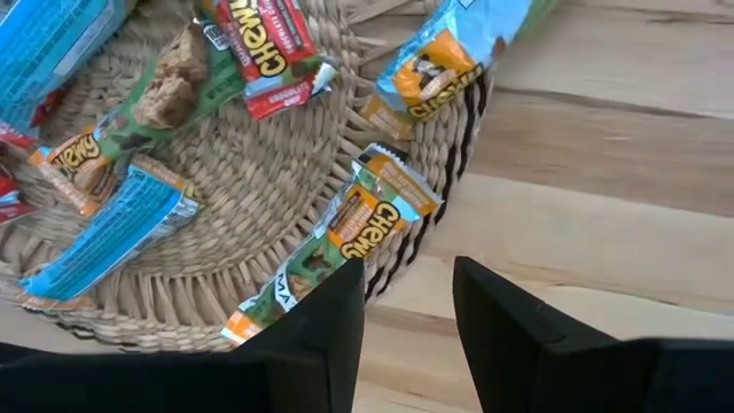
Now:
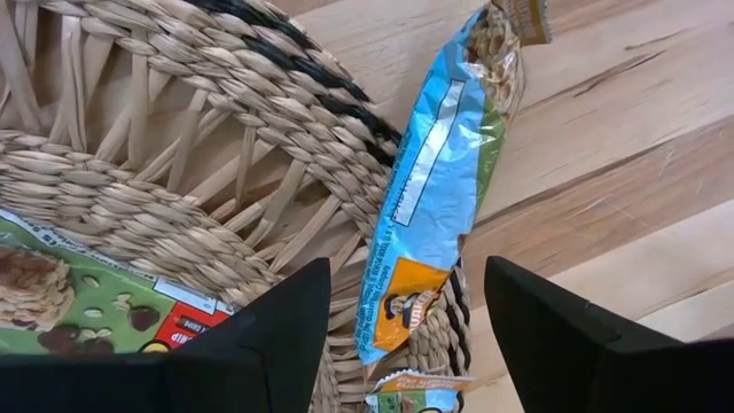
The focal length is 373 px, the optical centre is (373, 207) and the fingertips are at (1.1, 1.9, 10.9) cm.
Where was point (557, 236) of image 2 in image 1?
[572, 150]
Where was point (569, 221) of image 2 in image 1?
[589, 141]
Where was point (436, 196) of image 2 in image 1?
out of view
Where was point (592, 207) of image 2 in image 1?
[616, 140]
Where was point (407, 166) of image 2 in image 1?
out of view
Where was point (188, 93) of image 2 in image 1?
out of view
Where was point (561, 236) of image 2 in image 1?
[575, 152]
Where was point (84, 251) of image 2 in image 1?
out of view
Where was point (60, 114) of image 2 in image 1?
out of view
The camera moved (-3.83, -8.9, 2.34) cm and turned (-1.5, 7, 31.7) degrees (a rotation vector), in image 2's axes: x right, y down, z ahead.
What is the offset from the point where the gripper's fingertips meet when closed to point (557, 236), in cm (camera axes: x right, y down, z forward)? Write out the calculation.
Match in image 1: (572, 150)
Lens distortion: small
Corrected for the turn = (572, 150) rotated by (1.5, -7, -31.7) degrees = (462, 63)
Shift in y = 63 - 236 = -173 px
Pixels from centre = 63 - 207 = -144 px
Depth = (focal length × move down - pixels from centre × move ahead) / shift = (373 × (-8.9) - (-144) × 2.34) / (-173) = (-3319.7 - (-336.96)) / (-173) = -2982.74 / (-173) = 17.2 cm
Right of the camera = (x - centre x) × depth / focal length = (557 - 373) × 17.2 / 373 = 8.5 cm
Down from the camera = (y - centre y) × depth / focal length = (236 - 207) × 17.2 / 373 = 1.3 cm
Offset = (right, down, depth) - fingertips = (8.5, 1.3, 17.2) - (1.1, 1.9, 10.9) = (7.4, -0.6, 6.3) cm
Between the fingers? no
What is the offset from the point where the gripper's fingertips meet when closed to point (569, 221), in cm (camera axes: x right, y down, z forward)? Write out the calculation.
Match in image 1: (589, 141)
Lens distortion: small
Corrected for the turn = (589, 141) rotated by (1.5, -7, -31.7) degrees = (471, 48)
Shift in y = 48 - 221 = -173 px
Pixels from centre = 48 - 207 = -159 px
Depth = (focal length × move down - pixels from centre × move ahead) / shift = (373 × (-8.9) - (-159) × 2.34) / (-173) = (-3319.7 - (-372.06)) / (-173) = -2947.64 / (-173) = 17.0 cm
Right of the camera = (x - centre x) × depth / focal length = (569 - 373) × 17.0 / 373 = 8.9 cm
Down from the camera = (y - centre y) × depth / focal length = (221 - 207) × 17.0 / 373 = 0.6 cm
Offset = (right, down, depth) - fingertips = (8.9, 0.6, 17.0) - (1.1, 1.9, 10.9) = (7.8, -1.3, 6.1) cm
Between the fingers? no
